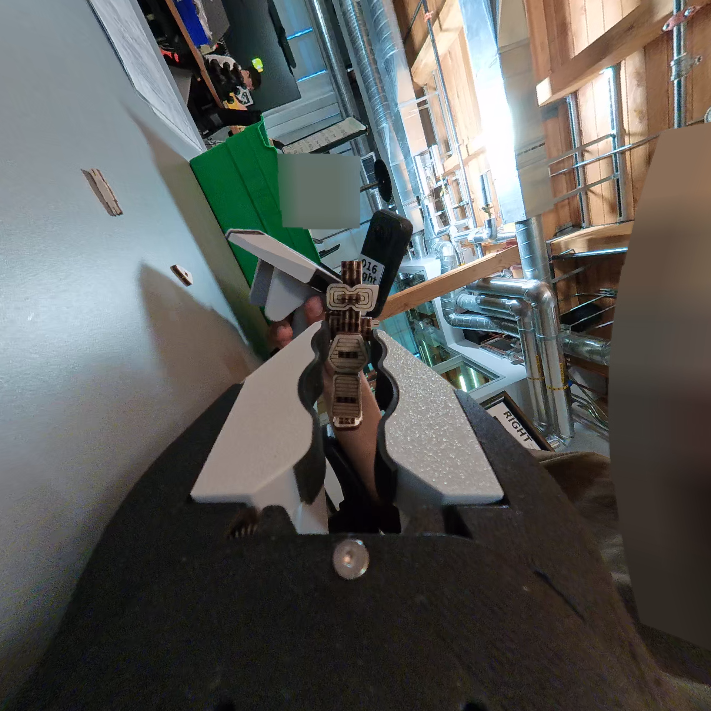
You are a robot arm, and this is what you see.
more distant of the green bin @ x=238, y=200 / the grey table @ x=57, y=346 ... the green bin
estimated depth of the layered wooden model @ x=347, y=346 ... 5.4 in
3D dist the grey table @ x=57, y=346 to the point at x=255, y=203 ... 13.3 in
the layered wooden model @ x=347, y=346 distance from the green bin @ x=238, y=200 ... 13.0 in
range to the point at x=255, y=203 ... 14.6 in
